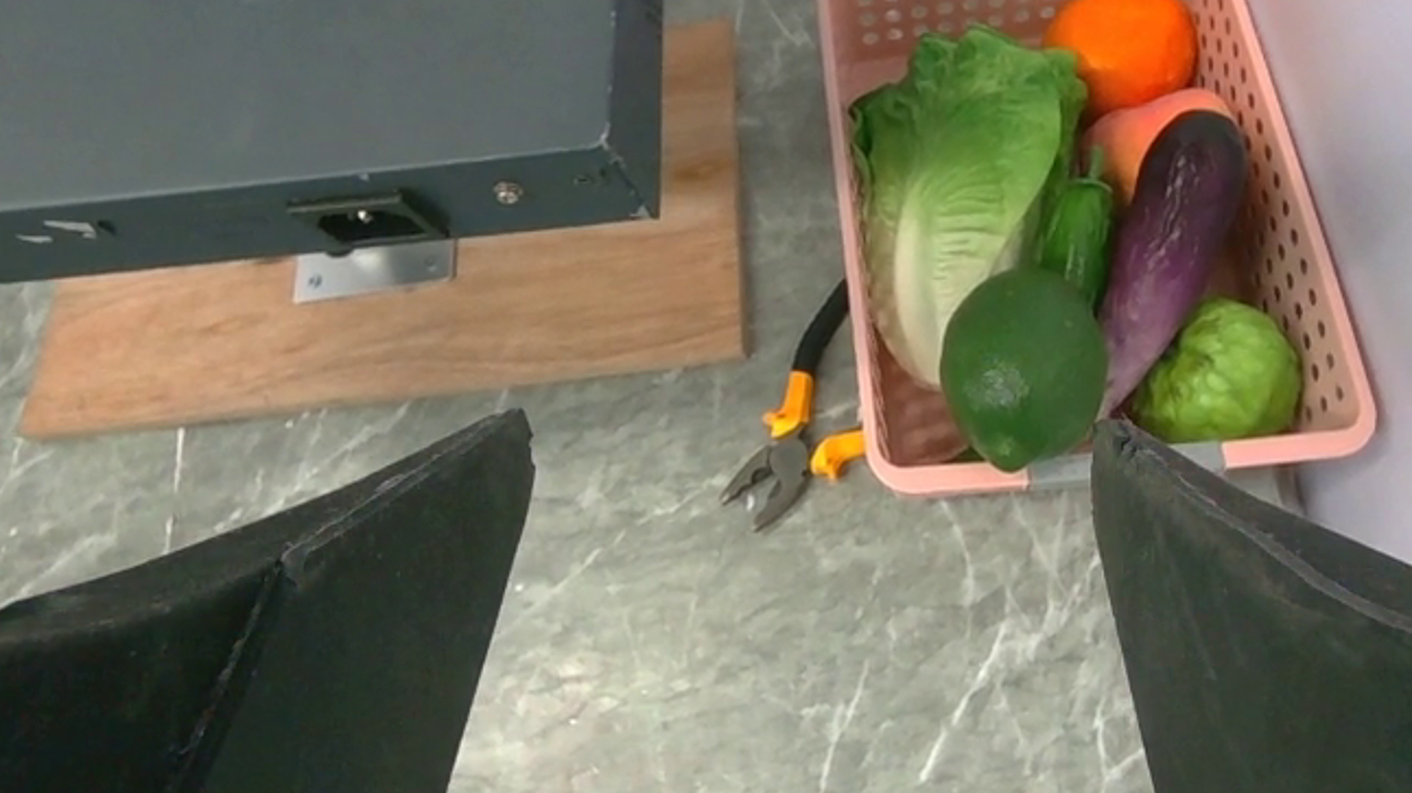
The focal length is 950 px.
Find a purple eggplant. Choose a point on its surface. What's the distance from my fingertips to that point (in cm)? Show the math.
Where the fingertips would meet: at (804, 431), depth ≈ 14.9 cm
Purple eggplant: at (1174, 223), depth ≈ 40.7 cm
Ahead = object depth - fingertip depth = 40.7 - 14.9 = 25.8 cm
Right of the fingertips ≈ 14.9 cm
Down from the fingertips ≈ -5.7 cm
Distance = sqrt(ahead^2 + right^2 + down^2) = sqrt(25.8^2 + 14.9^2 + (-5.7)^2) = 30.3 cm
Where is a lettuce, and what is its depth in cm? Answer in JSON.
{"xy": [962, 129], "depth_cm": 43.1}
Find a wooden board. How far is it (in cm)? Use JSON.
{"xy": [178, 348], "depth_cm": 56.1}
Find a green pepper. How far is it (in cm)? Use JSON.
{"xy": [1078, 228], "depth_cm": 42.6}
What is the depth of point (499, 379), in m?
0.53
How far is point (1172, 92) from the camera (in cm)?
46.9
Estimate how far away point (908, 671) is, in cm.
45.6
